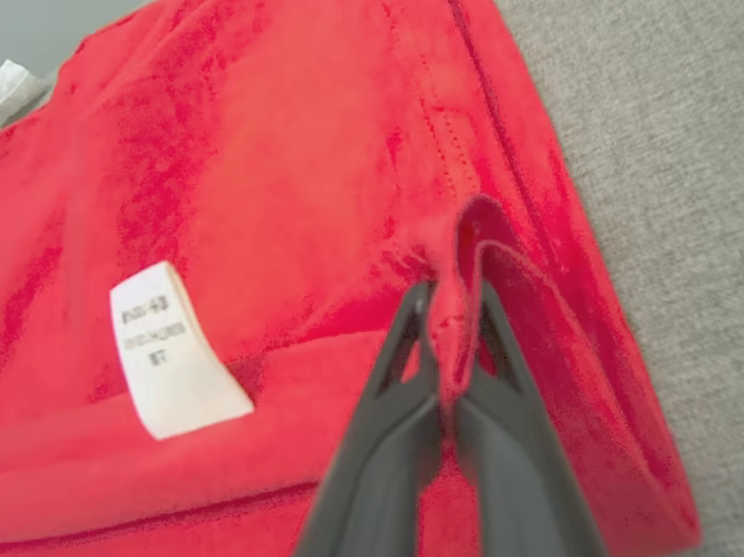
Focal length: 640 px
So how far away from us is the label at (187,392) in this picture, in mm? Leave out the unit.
119
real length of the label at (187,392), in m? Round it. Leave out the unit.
0.03
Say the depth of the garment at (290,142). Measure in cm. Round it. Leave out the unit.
17
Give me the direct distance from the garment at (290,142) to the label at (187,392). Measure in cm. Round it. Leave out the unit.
7
